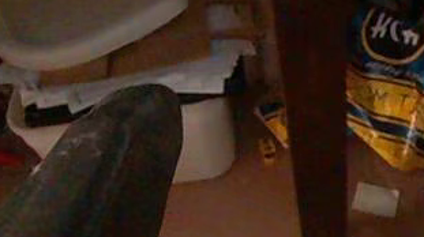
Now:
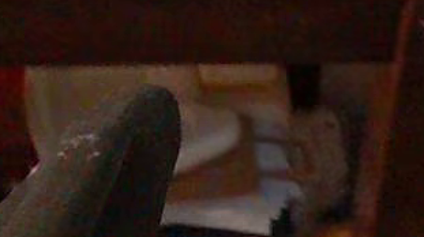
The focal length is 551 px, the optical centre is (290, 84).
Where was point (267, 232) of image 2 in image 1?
[222, 90]
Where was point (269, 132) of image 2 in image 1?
out of view
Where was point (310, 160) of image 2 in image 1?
[264, 16]
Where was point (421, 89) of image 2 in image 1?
out of view
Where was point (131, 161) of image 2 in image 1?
on the gripper
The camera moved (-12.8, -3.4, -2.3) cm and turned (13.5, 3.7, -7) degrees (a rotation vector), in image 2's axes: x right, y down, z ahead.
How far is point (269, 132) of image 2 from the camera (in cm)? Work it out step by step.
Same point in image 1: out of view, so can't triangulate
Estimated depth ~ 91.7 cm
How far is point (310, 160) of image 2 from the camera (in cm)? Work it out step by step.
Same point in image 1: (264, 16)
Lens distortion: small
Corrected for the turn = (264, 16) rotated by (-13.5, -3.7, 7) degrees = (229, 141)
Shift in x = 229 - 310 = -81 px
Pixels from centre = 229 - 290 = -61 px
Depth = (focal length * move right - pixels from centre * move ahead) / shift = (551 * (-12.8) - (-61) * (-2.3)) / (-81) = (-7052.8 - 140.3) / (-81) = -7193.1 / (-81) = 88.8 cm
